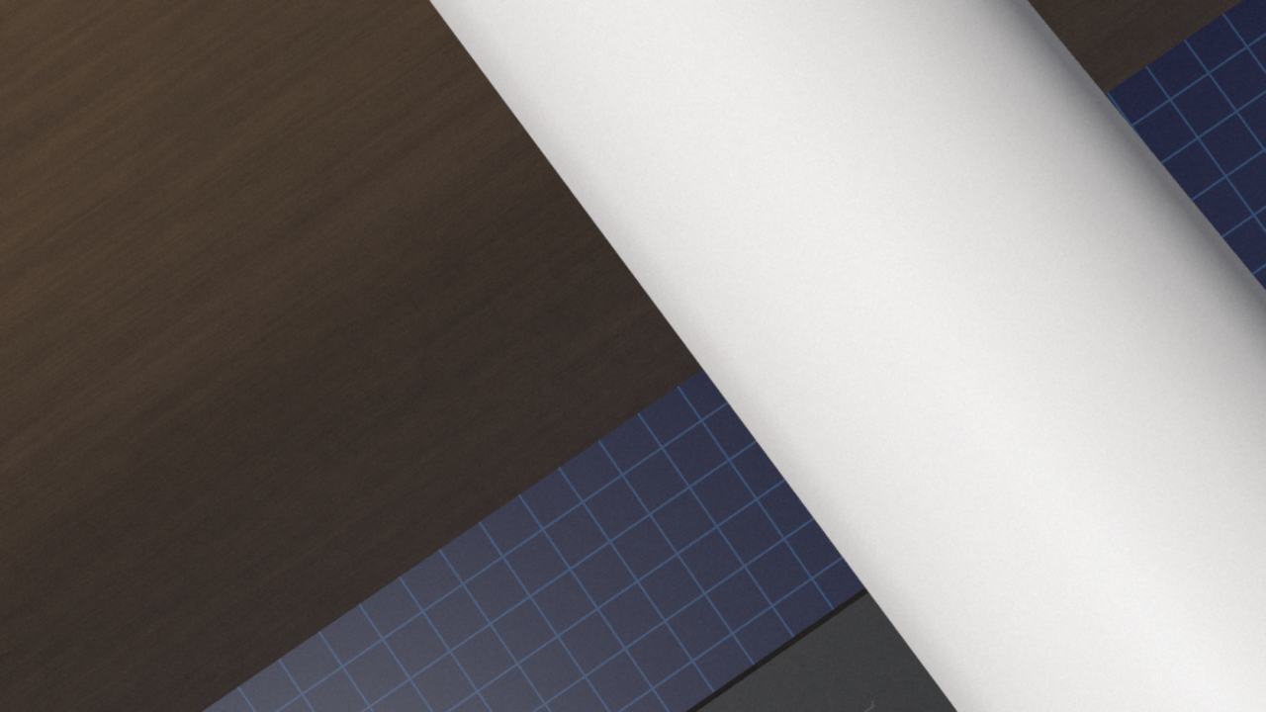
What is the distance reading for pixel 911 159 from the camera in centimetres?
49.6

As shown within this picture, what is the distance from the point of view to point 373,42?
1.022 m

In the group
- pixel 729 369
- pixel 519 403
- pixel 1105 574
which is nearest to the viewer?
pixel 1105 574

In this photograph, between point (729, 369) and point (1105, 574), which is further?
point (729, 369)

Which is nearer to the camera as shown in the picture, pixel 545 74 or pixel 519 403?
pixel 545 74

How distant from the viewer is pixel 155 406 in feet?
4.194

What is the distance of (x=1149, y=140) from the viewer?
7.096ft

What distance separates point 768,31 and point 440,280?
2.939ft

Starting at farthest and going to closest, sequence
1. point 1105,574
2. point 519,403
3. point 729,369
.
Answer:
1. point 519,403
2. point 729,369
3. point 1105,574

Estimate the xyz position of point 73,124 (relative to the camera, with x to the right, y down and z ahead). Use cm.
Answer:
(-13.3, -5.5, 91.3)

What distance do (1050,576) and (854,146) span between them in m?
0.062

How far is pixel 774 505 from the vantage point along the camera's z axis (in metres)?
2.133

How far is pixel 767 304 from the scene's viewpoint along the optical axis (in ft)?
1.649

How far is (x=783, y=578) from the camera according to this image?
2127 mm

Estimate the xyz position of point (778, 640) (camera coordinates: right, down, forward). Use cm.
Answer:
(8.1, 15.7, 212.2)

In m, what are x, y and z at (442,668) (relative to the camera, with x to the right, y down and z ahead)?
(-0.105, 0.173, 2.120)

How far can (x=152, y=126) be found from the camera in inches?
37.77

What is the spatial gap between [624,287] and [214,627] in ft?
0.977

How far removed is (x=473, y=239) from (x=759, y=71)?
2.838 ft

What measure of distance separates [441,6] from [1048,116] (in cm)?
9.6

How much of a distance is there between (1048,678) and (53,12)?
0.405 m

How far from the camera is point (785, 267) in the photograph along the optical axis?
50.0 centimetres
